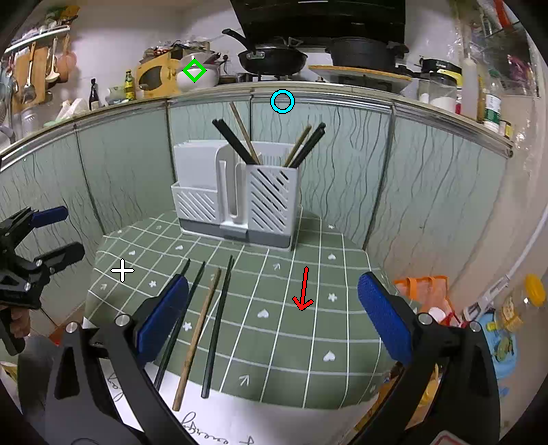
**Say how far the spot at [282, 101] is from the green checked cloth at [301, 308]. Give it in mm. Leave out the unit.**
583

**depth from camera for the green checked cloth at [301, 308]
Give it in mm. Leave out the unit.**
286

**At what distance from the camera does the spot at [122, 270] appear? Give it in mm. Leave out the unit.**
321

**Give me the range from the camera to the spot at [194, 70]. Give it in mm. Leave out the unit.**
648

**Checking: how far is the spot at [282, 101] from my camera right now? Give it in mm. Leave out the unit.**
586

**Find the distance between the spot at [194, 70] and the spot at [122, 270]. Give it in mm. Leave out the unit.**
769

